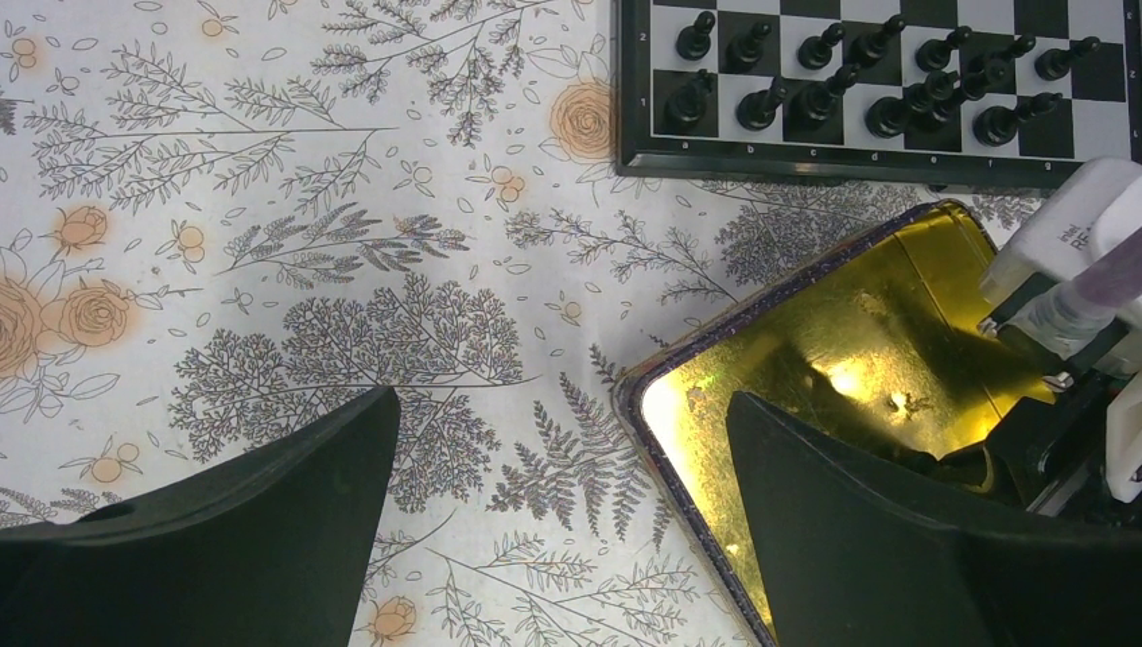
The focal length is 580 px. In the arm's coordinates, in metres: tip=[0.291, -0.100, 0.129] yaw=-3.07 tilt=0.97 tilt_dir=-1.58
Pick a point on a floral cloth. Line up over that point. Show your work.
Floral cloth: pixel (322, 212)
Where the gripper would land: (536, 393)
Error right in the image ≈ -0.099 m
Error up in the image ≈ 0.082 m
Image right, in the arm's axes = (cos(yaw), sin(yaw)) = (cos(-3.07), sin(-3.07)) = (-0.997, -0.072)
Image up, in the arm's axes = (-sin(yaw), cos(yaw)) = (0.072, -0.997)
Move = error right · image right + error up · image up = -0.099 · (-0.997, -0.072) + 0.082 · (0.072, -0.997) = (0.105, -0.075) m
Target = tip + move = (0.291, -0.100) + (0.105, -0.075) = (0.396, -0.175) m
Distance to move = √(0.105² + (-0.075)²) = 0.129 m
Lined up to begin with (within 0.02 m)? 0.129 ≥ 0.02, so no
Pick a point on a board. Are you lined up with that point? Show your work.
Board: pixel (1092, 128)
Where the gripper would land: (536, 393)
Error right in the image ≈ 0.284 m
Error up in the image ≈ 0.136 m
Image right, in the arm's axes = (cos(yaw), sin(yaw)) = (cos(-3.07), sin(-3.07)) = (-0.997, -0.072)
Image up, in the arm's axes = (-sin(yaw), cos(yaw)) = (0.072, -0.997)
Move = error right · image right + error up · image up = 0.284 · (-0.997, -0.072) + 0.136 · (0.072, -0.997) = (-0.273, -0.156) m
Target = tip + move = (0.291, -0.100) + (-0.273, -0.156) = (0.018, -0.256) m
Distance to move = √((-0.273)² + (-0.156)²) = 0.314 m
Lined up (within 0.02 m)? 0.314 ≥ 0.02, so no
